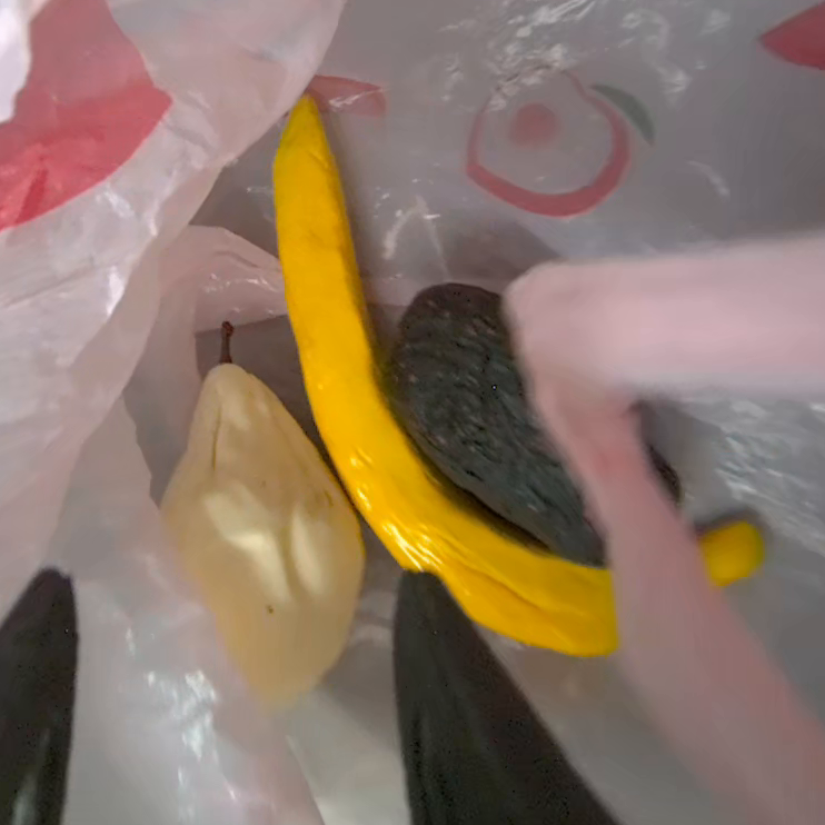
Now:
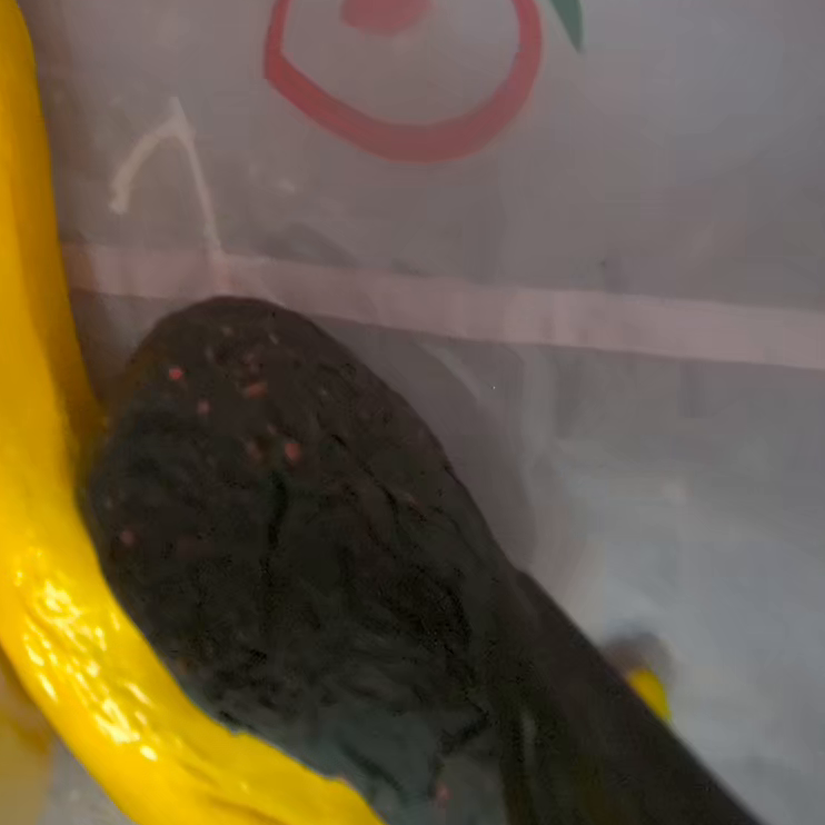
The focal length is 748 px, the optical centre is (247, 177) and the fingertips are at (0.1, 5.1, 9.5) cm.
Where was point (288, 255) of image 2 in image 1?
[489, 275]
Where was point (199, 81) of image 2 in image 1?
[431, 181]
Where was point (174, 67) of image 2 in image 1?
[416, 174]
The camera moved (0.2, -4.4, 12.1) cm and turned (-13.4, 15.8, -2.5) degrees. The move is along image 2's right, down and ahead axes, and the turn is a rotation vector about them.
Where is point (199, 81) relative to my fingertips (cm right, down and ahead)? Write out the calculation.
Same point in image 1: (431, 181)
Lens distortion: small, but non-square pixels can throw off triangulation
Estimated depth ≈ 14.6 cm
Right of the camera ≈ -0.9 cm
Down from the camera ≈ -1.7 cm
From the fingertips = (right, down, depth) - fingertips = (-0.9, -1.7, 14.6) - (0.1, 5.1, 9.5) = (-1.0, -6.8, 5.1) cm
Between the fingers? no
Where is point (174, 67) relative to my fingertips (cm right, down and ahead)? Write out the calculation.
Same point in image 1: (416, 174)
Lens distortion: small, but non-square pixels can throw off triangulation
Estimated depth ≈ 14.7 cm
Right of the camera ≈ -1.4 cm
Down from the camera ≈ -2.0 cm
From the fingertips = (right, down, depth) - fingertips = (-1.4, -2.0, 14.7) - (0.1, 5.1, 9.5) = (-1.5, -7.1, 5.2) cm
Between the fingers? no
